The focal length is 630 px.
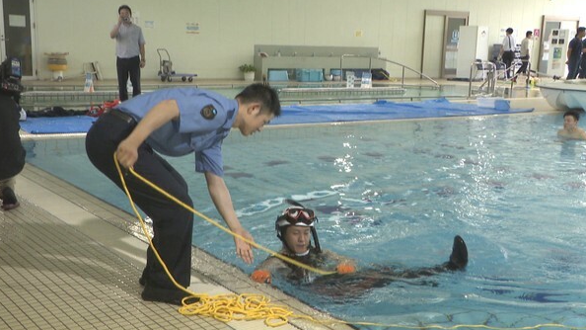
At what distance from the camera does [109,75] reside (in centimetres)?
1986

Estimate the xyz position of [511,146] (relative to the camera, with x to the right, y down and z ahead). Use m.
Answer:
(3.55, -0.30, 10.24)

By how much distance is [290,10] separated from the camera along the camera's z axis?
2263 centimetres

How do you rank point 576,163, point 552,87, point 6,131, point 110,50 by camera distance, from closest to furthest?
1. point 6,131
2. point 576,163
3. point 552,87
4. point 110,50

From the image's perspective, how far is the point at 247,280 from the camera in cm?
382

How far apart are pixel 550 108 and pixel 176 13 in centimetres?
1197

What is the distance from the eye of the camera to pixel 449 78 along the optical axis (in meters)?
25.9

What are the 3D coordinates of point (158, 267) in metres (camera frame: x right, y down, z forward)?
(-0.71, 0.54, 3.33)

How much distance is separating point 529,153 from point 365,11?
15.7 metres

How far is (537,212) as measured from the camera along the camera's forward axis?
20.8 feet

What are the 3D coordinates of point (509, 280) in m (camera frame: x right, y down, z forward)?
(1.57, 0.83, 4.56)

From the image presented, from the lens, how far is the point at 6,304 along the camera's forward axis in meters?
3.22

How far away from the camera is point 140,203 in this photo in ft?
10.6

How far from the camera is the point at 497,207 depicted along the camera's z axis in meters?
6.51

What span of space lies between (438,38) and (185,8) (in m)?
10.9

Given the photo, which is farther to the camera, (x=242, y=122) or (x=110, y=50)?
(x=110, y=50)

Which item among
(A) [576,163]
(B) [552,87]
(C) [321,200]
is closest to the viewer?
(C) [321,200]

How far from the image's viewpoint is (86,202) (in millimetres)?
5462

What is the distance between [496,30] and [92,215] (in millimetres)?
25354

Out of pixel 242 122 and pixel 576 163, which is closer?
pixel 242 122

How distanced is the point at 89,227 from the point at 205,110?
2.19 meters

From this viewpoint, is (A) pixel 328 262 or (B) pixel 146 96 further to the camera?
(A) pixel 328 262

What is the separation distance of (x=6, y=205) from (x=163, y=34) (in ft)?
53.3
